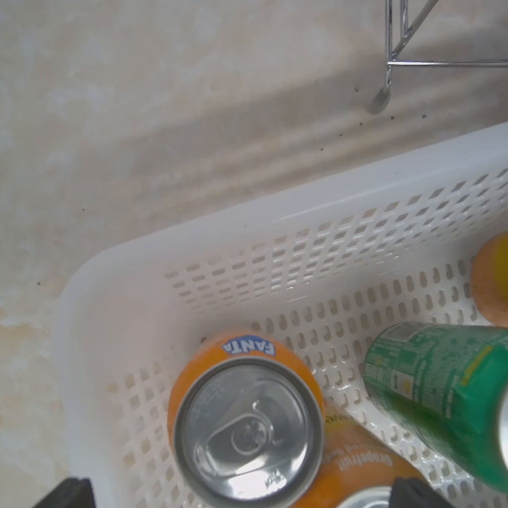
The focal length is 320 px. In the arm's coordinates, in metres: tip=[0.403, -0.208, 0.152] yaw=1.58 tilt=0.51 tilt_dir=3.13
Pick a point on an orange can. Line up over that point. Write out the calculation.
Orange can: at (244, 426)
Spot straight below the gripper: (230, 455)
Offset right in the picture ≈ 0.005 m
Offset up in the picture ≈ 0.010 m
Picture right, in the arm's axes = (cos(yaw), sin(yaw)) = (cos(1.58), sin(1.58)) = (-0.009, 1.000)
Picture up, in the arm's axes = (-sin(yaw), cos(yaw)) = (-1.000, -0.009)
Move = offset right × picture right + offset up × picture up = 0.005 × (-0.009, 1.000) + 0.010 × (-1.000, -0.009) = (-0.010, 0.005) m
Target = tip + move = (0.403, -0.208) + (-0.010, 0.005) = (0.393, -0.203) m
Length of the move = √((-0.010)² + 0.005²) = 0.011 m
Lined up before moving (within 0.02 m)? 0.011 < 0.02, so yes
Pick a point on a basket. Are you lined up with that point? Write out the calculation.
Basket: at (341, 257)
Spot straight below the gripper: (230, 455)
Offset right in the picture ≈ 0.065 m
Offset up in the picture ≈ 0.077 m
Picture right, in the arm's axes = (cos(yaw), sin(yaw)) = (cos(1.58), sin(1.58)) = (-0.009, 1.000)
Picture up, in the arm's axes = (-sin(yaw), cos(yaw)) = (-1.000, -0.009)
Move = offset right × picture right + offset up × picture up = 0.065 × (-0.009, 1.000) + 0.077 × (-1.000, -0.009) = (-0.078, 0.064) m
Target = tip + move = (0.403, -0.208) + (-0.078, 0.064) = (0.325, -0.144) m
Length of the move = √((-0.078)² + 0.064²) = 0.101 m
Lined up (within 0.02 m)? 0.101 ≥ 0.02, so no
